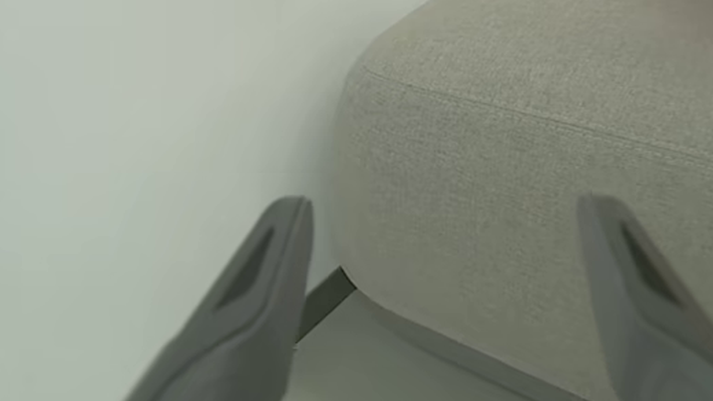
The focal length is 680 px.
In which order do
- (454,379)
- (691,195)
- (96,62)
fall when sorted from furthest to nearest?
(454,379)
(96,62)
(691,195)

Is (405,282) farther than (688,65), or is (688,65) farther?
(405,282)

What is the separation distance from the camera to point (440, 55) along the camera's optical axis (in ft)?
1.643

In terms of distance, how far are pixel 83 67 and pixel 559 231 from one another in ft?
1.110

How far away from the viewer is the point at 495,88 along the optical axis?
1.518ft

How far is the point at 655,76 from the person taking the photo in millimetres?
414

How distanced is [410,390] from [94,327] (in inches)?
11.59

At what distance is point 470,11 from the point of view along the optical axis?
54.0 cm

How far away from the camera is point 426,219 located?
0.519 m

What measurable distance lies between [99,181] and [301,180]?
8.20 inches

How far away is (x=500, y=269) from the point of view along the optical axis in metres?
0.490

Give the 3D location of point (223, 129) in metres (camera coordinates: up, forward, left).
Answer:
(0.060, 0.583, 0.110)

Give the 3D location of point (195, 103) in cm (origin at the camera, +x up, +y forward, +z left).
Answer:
(7.7, 55.2, 12.6)

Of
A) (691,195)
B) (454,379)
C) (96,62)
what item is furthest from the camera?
(454,379)

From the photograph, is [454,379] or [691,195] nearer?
[691,195]

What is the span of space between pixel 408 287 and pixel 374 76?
179mm

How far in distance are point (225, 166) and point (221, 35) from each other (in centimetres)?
11.6

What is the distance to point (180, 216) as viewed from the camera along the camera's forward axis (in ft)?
1.917

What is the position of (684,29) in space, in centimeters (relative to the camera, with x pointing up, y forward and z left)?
(11.9, 43.9, -23.1)

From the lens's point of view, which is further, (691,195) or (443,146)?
(443,146)

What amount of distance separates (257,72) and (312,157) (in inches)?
4.82

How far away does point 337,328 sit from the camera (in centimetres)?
76.4

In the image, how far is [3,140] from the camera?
1.494 feet
